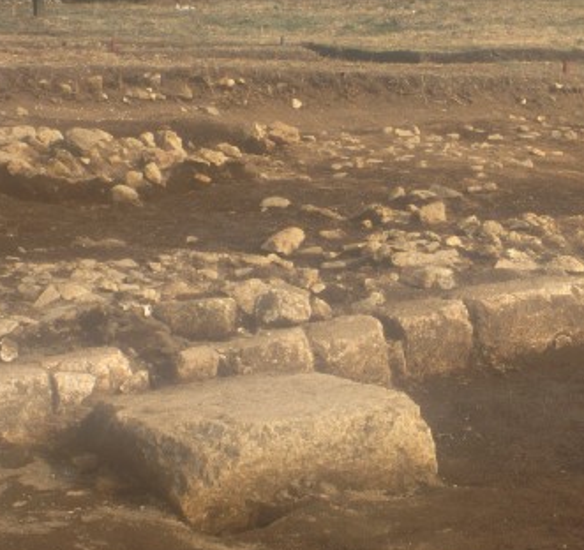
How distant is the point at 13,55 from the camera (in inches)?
404

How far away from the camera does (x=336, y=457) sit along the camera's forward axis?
356 centimetres

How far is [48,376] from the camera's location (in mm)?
3896

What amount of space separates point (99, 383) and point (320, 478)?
793mm

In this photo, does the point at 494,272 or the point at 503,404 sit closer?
the point at 503,404

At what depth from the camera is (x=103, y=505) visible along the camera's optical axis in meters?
3.45

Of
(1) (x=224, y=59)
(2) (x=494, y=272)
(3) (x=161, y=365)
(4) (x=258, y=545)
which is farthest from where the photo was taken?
(1) (x=224, y=59)

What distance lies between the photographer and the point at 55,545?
323 cm

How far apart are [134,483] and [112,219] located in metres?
2.81

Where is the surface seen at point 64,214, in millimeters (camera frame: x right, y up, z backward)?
(-1020, 273, -6278)

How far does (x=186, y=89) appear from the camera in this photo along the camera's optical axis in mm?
8867

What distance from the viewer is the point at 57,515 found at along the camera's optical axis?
3.40m

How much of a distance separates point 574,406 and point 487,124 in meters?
4.44

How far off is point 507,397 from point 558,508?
3.02ft

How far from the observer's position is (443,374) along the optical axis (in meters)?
4.66

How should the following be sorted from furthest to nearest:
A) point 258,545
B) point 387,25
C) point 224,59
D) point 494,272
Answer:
point 387,25
point 224,59
point 494,272
point 258,545

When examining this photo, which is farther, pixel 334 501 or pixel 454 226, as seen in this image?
pixel 454 226

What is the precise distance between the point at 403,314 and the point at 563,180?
9.49 feet

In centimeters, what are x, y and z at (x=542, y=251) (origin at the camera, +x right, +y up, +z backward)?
(105, 10, -572)

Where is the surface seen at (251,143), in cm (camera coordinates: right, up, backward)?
(-22, 73, -766)

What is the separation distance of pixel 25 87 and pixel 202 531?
19.1ft

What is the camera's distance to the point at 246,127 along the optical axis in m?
7.86

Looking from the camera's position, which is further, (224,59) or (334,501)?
(224,59)
